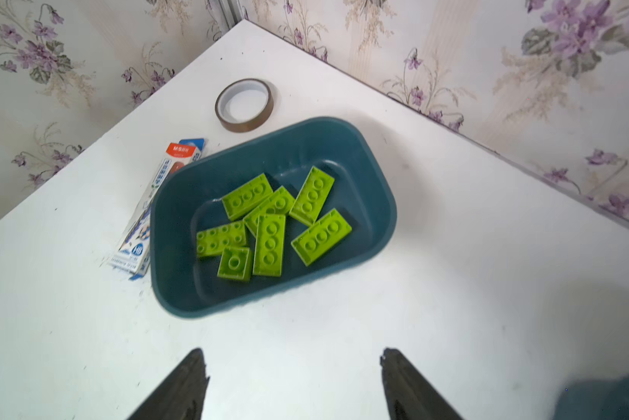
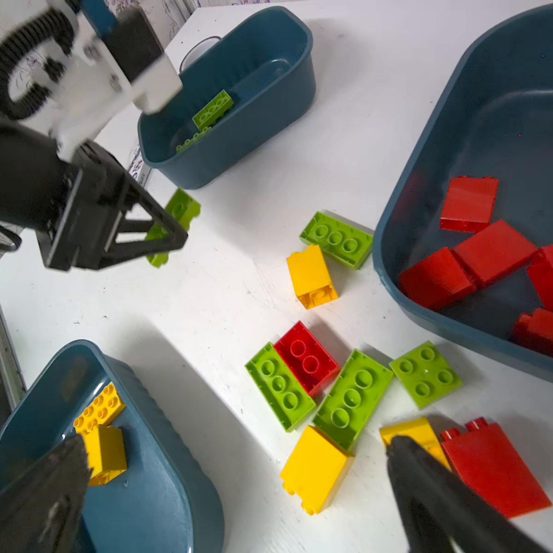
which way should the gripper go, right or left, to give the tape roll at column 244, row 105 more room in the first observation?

Right.

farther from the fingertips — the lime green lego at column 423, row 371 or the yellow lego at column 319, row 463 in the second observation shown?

The lime green lego.

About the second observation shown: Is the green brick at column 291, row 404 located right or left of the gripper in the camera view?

Right.

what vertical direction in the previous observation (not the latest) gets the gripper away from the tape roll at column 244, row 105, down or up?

Down.

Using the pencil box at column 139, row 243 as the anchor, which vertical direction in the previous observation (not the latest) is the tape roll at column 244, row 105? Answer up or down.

Up.

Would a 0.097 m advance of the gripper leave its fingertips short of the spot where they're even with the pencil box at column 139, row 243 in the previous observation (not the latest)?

Yep.

